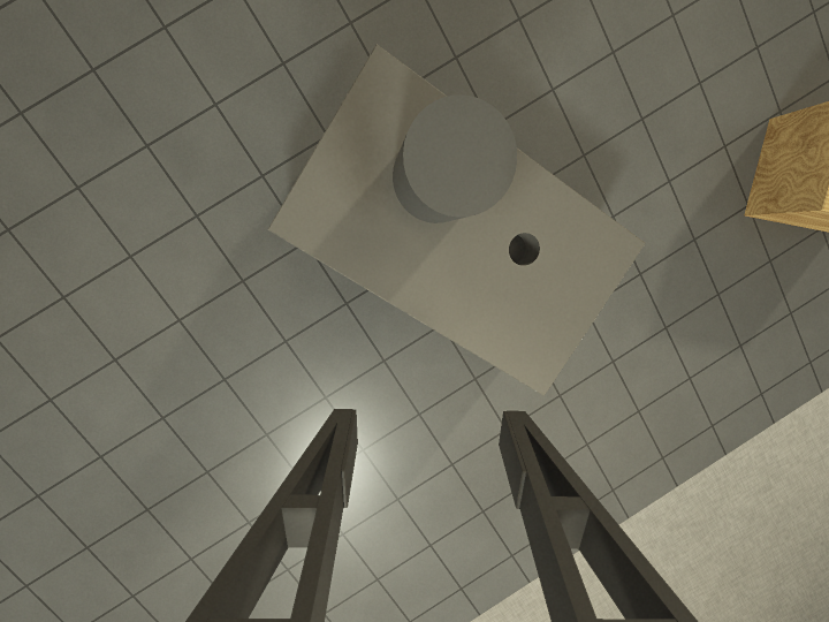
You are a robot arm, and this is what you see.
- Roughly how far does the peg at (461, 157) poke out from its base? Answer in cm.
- 4.0 centimeters.
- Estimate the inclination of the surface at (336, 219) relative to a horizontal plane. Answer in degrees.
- 0°.
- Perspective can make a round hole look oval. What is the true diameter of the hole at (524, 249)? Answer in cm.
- 1.4 centimeters.
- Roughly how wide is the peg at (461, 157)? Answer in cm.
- 3.5 centimeters.
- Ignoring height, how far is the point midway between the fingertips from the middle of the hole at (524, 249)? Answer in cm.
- 6.7 centimeters.
